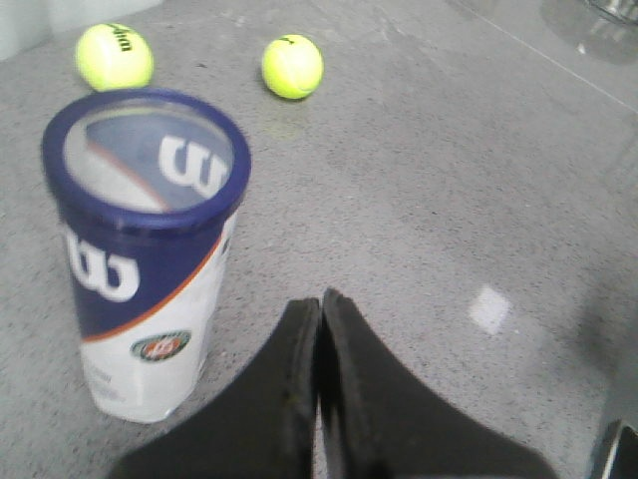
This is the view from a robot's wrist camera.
Give an estimate of the distance between the surface at (193, 111) and the tennis can at (145, 259). Give it in inches. No need to be exact.

Around 3 inches.

So how far away from us is the surface at (145, 79) in this picture, in inches? No need to be exact.

Around 19 inches.

Using depth, how far is the surface at (29, 152) from the surface at (177, 228), in inches? No need to be exact.

Around 12 inches.

